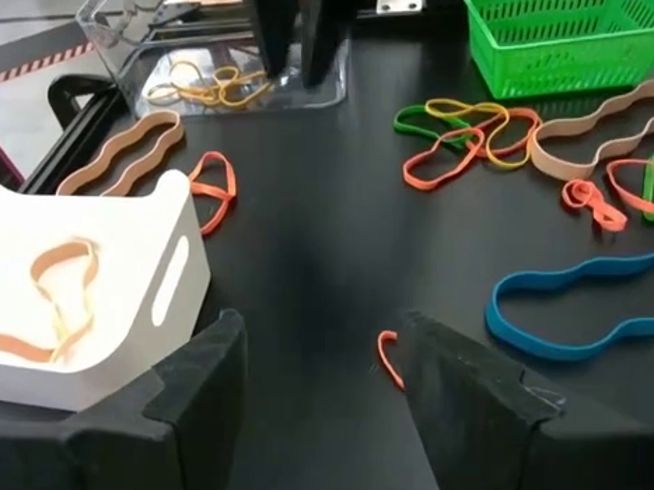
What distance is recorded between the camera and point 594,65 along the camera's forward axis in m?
0.404

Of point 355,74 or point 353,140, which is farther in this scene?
point 355,74

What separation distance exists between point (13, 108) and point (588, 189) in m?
2.647

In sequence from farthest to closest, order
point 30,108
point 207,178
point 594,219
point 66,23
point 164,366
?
point 66,23 > point 30,108 > point 207,178 > point 594,219 > point 164,366

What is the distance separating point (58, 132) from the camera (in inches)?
78.11

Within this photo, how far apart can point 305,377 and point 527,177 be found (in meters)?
0.231

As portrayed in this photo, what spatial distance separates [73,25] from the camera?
2.748 meters

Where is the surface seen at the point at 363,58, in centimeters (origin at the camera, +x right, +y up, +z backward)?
(3.8, 20.3, -50.0)

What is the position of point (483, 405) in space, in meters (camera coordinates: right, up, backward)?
(0.023, -0.024, -0.069)

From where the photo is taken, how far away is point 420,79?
1.519 ft

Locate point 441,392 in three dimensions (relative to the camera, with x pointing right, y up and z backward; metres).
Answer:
(0.020, -0.026, -0.083)

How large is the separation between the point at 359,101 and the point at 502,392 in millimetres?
414

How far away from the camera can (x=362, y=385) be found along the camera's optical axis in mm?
263

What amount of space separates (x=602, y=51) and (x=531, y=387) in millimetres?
418

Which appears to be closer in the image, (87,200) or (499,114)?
(87,200)

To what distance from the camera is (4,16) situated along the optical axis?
296.9cm

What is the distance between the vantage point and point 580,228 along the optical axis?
0.327 metres

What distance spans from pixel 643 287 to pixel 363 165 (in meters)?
0.210

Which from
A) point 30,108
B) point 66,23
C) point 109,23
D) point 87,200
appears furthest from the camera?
point 66,23

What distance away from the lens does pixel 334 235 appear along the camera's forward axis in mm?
340

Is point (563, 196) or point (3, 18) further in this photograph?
point (3, 18)

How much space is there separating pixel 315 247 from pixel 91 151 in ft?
0.880

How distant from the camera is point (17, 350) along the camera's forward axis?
267 mm
